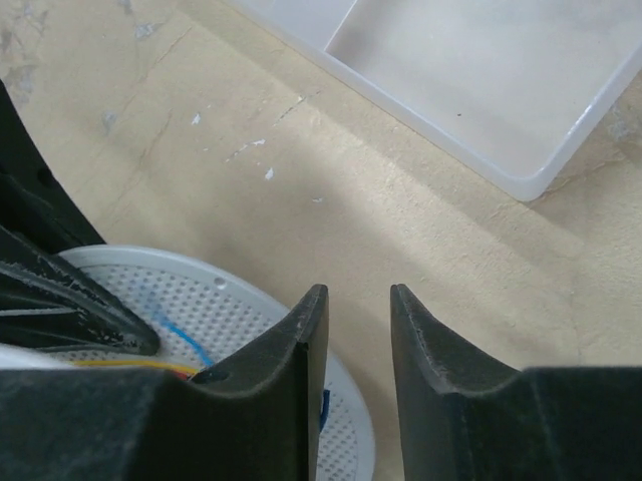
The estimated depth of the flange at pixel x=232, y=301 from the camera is 17.9 centimeters.
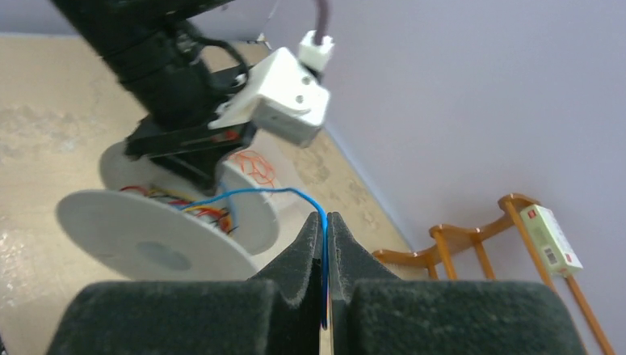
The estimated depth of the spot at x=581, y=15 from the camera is 55.7 centimeters.
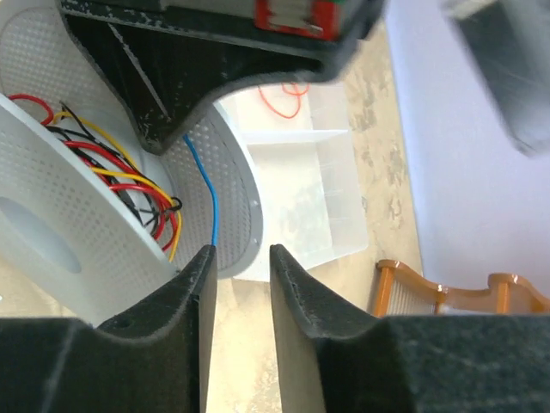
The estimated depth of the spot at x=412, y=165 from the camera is 68.1 centimeters.
